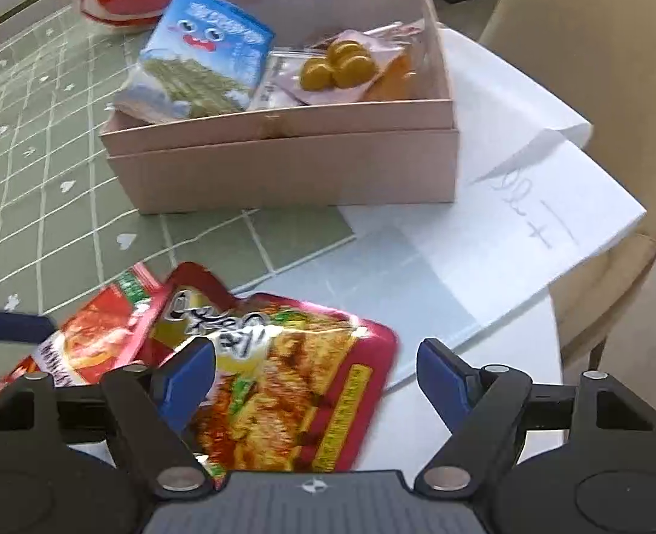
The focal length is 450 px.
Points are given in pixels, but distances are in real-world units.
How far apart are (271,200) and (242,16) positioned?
0.577 feet

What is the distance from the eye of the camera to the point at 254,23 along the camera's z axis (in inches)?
12.80

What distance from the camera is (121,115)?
0.799ft

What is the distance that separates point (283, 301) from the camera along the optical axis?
0.21 metres

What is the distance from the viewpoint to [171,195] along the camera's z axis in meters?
0.26

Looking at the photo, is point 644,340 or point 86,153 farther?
point 644,340

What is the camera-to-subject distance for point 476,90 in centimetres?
29.2

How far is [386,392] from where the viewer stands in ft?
0.64

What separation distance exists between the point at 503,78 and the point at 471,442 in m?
0.30

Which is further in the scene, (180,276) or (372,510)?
(180,276)

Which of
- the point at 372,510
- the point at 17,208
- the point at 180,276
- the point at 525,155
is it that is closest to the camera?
the point at 372,510

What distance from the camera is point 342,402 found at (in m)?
0.18

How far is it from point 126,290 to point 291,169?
11.3cm

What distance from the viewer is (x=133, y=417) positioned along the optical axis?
0.07 metres

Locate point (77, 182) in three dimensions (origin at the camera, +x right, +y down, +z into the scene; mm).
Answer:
(-202, -66, 319)

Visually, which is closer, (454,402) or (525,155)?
(454,402)

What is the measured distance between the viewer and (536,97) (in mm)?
279

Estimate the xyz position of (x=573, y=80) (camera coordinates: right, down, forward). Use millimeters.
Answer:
(347, -254, 525)

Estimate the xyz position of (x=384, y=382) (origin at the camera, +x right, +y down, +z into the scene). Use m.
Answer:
(0.024, 0.049, 0.187)

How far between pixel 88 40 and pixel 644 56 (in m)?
0.75

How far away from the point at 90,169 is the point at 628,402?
14.68 inches

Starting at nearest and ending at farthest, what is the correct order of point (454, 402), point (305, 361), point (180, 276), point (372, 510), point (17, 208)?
point (372, 510)
point (454, 402)
point (305, 361)
point (180, 276)
point (17, 208)

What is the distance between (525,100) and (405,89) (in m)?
0.09
